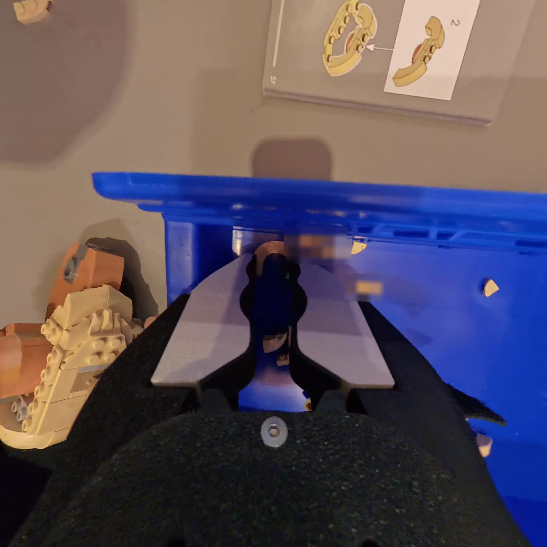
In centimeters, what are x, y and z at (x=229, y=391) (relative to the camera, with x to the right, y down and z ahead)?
(-1.4, 3.7, 7.2)

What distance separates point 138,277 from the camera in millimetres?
163

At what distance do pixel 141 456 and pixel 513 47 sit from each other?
8.78 inches

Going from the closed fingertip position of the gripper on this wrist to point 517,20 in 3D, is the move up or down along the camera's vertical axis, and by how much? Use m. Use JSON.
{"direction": "up", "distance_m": 0.116}

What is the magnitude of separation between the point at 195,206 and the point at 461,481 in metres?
0.09

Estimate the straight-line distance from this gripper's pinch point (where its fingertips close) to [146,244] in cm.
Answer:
8.8

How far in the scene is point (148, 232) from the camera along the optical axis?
0.510ft

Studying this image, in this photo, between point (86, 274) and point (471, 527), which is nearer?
point (471, 527)

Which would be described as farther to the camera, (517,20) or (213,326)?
(517,20)

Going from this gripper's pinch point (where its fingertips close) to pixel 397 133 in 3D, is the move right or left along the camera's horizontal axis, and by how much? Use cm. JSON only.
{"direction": "right", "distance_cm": 7.1}

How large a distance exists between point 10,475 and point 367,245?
370 millimetres

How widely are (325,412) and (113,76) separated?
0.660 ft

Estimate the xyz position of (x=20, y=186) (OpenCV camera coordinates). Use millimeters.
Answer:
(-171, -59, 155)

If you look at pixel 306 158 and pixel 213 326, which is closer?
pixel 213 326

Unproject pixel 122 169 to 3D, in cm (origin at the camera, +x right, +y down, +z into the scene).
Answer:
(-9.7, -6.7, 14.8)

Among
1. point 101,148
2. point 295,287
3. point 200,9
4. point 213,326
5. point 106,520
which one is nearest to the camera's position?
point 106,520

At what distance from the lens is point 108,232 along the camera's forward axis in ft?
0.52

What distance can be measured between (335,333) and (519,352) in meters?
0.16

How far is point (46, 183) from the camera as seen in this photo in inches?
6.04

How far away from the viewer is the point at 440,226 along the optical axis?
0.206 ft

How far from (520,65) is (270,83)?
5.09 inches

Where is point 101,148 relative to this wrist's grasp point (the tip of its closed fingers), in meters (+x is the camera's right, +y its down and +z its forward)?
(-0.109, -0.070, 0.001)

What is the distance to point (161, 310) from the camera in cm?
16.8

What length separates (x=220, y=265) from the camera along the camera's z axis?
133 millimetres

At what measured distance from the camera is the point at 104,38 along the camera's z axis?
132 millimetres

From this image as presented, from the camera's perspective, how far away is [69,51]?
135 mm

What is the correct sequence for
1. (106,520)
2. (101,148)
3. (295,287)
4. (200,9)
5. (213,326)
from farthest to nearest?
1. (101,148)
2. (200,9)
3. (295,287)
4. (213,326)
5. (106,520)
